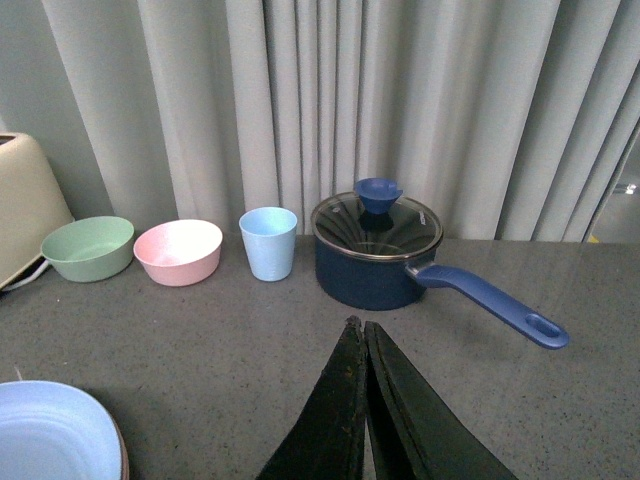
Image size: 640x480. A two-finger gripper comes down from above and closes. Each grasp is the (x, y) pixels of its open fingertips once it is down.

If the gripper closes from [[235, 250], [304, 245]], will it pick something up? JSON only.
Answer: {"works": true}

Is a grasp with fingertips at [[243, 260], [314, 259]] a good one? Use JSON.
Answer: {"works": false, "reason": "slips"}

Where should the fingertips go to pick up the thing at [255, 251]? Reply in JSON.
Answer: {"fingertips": [[234, 254], [304, 252]]}

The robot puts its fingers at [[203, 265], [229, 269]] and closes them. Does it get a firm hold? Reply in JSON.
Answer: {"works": true}

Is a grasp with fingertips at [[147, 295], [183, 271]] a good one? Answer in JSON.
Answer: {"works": true}

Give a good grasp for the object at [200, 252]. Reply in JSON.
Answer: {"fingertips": [[189, 257], [231, 249]]}

